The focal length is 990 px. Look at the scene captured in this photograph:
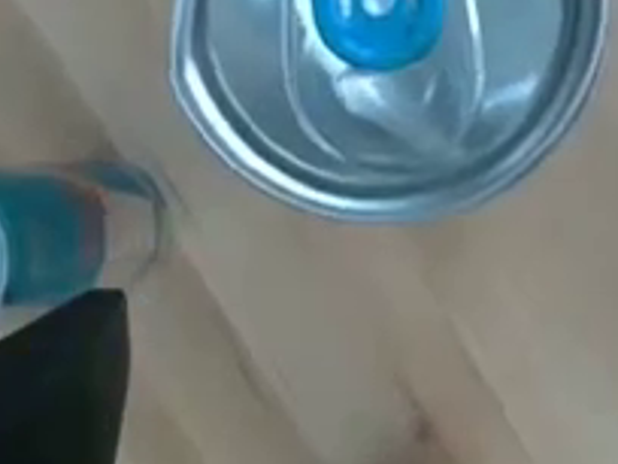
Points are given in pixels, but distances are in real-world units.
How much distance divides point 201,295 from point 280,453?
0.073m

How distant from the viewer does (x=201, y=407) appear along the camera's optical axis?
0.422 m

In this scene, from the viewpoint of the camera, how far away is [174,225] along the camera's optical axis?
16.45 inches

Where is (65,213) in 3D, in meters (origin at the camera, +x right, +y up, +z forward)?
(-0.080, 0.006, 0.329)

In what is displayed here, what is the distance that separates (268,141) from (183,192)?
0.302m

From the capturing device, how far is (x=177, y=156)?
16.34 inches

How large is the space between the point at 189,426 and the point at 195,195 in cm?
9.8

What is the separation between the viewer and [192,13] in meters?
0.117

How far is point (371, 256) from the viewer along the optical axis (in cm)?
39.9

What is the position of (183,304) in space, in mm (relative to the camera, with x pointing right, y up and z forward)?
(-53, -30, 420)

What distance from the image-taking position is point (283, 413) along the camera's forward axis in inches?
16.29

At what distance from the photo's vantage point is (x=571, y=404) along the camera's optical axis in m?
0.244

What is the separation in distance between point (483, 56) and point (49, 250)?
0.745 feet

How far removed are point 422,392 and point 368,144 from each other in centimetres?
29.5

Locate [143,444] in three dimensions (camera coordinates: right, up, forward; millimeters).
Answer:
(-70, -90, 429)

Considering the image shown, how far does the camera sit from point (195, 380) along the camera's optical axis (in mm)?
421

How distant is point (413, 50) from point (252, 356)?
31.2cm

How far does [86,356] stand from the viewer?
0.304 ft
